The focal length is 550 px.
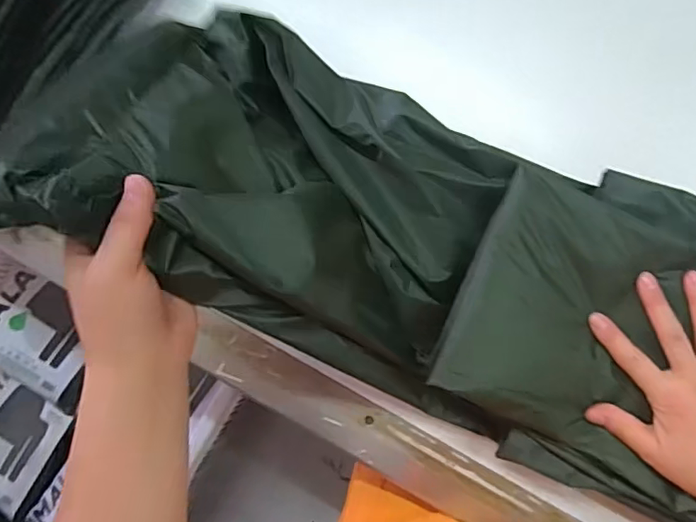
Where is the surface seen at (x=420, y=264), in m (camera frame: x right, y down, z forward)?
(0.058, 0.003, 0.418)

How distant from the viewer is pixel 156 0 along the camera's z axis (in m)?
0.559

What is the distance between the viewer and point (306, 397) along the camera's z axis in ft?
1.619

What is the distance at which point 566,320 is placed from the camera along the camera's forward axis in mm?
386

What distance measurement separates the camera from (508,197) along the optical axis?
1.286ft

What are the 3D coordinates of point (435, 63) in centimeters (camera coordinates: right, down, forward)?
(10.4, -22.8, 62.3)

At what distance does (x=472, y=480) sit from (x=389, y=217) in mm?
232

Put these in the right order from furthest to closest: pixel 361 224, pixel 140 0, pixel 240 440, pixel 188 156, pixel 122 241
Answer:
pixel 240 440 → pixel 140 0 → pixel 361 224 → pixel 188 156 → pixel 122 241

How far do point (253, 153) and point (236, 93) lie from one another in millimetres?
56

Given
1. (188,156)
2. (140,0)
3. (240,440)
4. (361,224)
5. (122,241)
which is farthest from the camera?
(240,440)

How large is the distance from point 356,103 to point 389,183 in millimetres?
65

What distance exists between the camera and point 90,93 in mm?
349

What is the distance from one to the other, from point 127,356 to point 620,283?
1.069 ft

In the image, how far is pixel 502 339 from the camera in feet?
1.227

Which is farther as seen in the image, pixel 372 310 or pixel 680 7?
pixel 680 7

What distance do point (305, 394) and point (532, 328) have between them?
0.210 meters

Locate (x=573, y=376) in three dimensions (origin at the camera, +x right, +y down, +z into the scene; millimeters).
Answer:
(167, 85, 385)

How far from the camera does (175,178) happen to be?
0.348 meters

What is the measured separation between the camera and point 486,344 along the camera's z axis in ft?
1.219

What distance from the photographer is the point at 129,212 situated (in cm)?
32.0

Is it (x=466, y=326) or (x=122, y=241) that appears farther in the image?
(x=466, y=326)

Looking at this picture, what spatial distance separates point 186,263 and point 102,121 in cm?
9.3

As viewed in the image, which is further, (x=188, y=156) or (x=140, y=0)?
(x=140, y=0)
